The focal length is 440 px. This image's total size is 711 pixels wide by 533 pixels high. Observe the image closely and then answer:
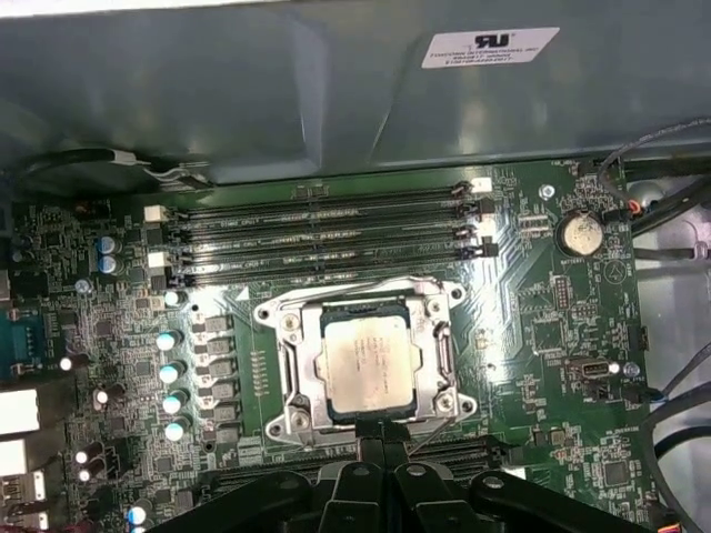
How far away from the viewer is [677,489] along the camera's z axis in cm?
24.1

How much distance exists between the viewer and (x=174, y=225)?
0.205 m

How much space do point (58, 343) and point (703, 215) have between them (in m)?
0.350

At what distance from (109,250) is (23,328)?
51 millimetres

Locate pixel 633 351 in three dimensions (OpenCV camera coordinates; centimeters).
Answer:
(14.5, 4.1, 22.6)

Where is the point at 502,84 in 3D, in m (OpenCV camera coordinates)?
(0.045, -0.057, 0.133)

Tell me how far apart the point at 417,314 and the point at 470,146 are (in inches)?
3.22

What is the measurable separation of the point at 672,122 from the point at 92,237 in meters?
0.268

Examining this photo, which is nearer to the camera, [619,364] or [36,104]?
[36,104]

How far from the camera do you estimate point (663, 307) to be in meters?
0.244

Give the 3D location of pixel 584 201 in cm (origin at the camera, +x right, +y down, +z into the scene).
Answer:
(12.0, -3.7, 22.7)

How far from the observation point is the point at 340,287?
0.216 m

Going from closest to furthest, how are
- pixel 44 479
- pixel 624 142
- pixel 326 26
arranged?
1. pixel 326 26
2. pixel 44 479
3. pixel 624 142

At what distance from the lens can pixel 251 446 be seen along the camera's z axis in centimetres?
21.3

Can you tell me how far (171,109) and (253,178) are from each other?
8.3 cm

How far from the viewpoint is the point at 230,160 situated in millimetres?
189

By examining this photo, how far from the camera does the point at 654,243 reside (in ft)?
0.807

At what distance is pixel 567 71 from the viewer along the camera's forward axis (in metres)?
0.128

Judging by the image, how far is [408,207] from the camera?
21.8 centimetres

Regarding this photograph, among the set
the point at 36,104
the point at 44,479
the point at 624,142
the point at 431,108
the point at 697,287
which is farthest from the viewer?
the point at 697,287

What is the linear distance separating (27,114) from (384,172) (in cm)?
14.4

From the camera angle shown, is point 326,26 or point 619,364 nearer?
point 326,26

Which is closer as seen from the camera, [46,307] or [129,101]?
[129,101]
